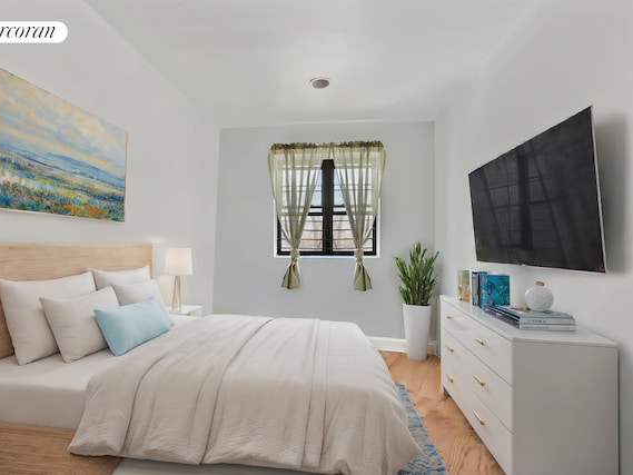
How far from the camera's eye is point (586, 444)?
1.55 m

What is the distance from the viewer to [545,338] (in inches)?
63.2

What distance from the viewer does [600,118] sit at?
66.6 inches

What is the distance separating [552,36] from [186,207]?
131 inches

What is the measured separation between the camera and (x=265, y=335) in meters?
2.20

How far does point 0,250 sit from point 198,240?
2194 millimetres

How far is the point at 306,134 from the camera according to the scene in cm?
430

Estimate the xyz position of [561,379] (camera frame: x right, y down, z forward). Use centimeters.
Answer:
(111, 65, 157)

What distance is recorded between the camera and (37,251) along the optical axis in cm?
189

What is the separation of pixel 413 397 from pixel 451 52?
2.80m

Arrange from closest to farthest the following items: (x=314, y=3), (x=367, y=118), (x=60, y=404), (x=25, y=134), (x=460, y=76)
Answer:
(x=60, y=404) → (x=25, y=134) → (x=314, y=3) → (x=460, y=76) → (x=367, y=118)

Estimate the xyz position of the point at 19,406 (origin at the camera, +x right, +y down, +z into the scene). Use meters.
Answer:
(-1.37, 0.78, 1.48)

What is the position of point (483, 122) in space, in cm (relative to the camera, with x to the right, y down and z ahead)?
(141, -97, 290)

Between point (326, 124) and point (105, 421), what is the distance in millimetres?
3755

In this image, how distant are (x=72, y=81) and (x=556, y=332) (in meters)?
3.20

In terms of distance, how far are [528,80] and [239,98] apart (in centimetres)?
259

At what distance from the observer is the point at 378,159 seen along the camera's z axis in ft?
13.7

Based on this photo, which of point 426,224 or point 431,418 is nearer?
point 431,418

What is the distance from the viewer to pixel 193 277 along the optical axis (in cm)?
368

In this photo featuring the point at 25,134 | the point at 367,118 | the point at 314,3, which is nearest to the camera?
the point at 25,134

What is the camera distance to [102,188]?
2391mm

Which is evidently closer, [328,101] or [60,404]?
[60,404]

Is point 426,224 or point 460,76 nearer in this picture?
point 460,76
